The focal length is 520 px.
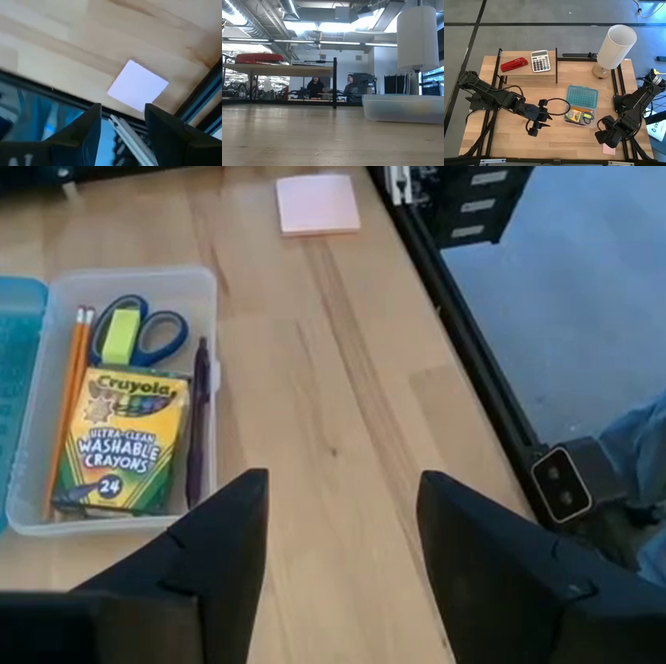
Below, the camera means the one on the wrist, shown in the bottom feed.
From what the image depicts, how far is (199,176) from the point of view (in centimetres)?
52.4

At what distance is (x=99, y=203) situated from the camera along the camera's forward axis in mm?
494

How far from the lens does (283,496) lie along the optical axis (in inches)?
14.50

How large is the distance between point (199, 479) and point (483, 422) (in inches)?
8.66

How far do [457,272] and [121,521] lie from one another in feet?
4.736

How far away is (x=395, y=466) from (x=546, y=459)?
0.102 metres

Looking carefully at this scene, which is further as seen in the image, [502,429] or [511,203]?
[511,203]

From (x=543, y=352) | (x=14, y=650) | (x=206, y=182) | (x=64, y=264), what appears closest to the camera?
(x=14, y=650)

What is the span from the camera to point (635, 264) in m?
1.657

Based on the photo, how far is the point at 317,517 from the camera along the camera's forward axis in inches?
14.31

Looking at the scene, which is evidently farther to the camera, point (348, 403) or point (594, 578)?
point (348, 403)

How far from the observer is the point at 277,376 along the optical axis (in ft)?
1.363

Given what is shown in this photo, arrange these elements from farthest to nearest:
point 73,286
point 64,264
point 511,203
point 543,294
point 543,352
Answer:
point 543,294, point 543,352, point 511,203, point 64,264, point 73,286

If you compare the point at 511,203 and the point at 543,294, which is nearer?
the point at 511,203

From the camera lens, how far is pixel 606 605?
5.9 centimetres

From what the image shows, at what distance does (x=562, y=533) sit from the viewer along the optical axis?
363 mm

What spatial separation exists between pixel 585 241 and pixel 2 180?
1.688 metres

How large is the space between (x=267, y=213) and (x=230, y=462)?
10.49 inches

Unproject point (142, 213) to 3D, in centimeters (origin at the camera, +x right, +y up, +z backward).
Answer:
(-18.7, 19.8, -49.3)

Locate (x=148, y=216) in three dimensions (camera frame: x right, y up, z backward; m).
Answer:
(-0.180, 0.194, -0.491)

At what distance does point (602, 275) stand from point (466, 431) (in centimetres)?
147.5

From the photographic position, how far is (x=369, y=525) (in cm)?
36.5

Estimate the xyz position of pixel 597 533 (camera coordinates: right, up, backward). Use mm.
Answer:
(167, -75, -340)
